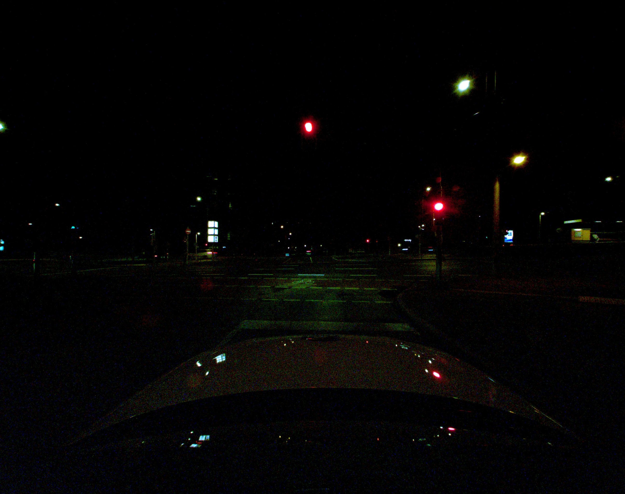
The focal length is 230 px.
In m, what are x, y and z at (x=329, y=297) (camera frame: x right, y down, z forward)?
(0.39, 1.60, 7.37)

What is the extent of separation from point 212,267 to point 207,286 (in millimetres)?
12523

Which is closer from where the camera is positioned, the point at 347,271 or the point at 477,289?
the point at 477,289

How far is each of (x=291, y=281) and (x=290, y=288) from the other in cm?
183

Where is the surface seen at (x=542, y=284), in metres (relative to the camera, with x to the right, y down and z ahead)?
(7.98, 1.35, 8.27)

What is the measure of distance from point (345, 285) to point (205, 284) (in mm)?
5953

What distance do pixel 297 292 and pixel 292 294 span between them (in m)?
0.26

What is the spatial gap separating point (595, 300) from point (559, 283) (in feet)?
10.1

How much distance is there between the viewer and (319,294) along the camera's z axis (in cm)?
765

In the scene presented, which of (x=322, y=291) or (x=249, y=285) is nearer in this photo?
(x=322, y=291)

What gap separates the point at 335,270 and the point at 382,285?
6.30m

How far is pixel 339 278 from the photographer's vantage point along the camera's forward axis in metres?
11.8

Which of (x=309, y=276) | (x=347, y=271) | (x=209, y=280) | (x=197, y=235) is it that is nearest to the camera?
(x=209, y=280)

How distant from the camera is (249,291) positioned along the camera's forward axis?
27.0 ft

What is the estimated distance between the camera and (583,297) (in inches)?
241

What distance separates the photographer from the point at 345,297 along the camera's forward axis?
24.3 feet

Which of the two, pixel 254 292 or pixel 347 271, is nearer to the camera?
pixel 254 292

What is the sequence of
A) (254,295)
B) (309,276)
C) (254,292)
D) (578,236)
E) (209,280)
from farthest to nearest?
(578,236), (309,276), (209,280), (254,292), (254,295)

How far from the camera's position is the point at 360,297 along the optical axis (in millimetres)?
7379

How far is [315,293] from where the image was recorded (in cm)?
793

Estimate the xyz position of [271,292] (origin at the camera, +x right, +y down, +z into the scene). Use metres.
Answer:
(-1.57, 1.61, 8.18)

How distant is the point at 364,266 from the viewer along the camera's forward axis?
18.2 meters

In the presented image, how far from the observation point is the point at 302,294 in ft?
25.6
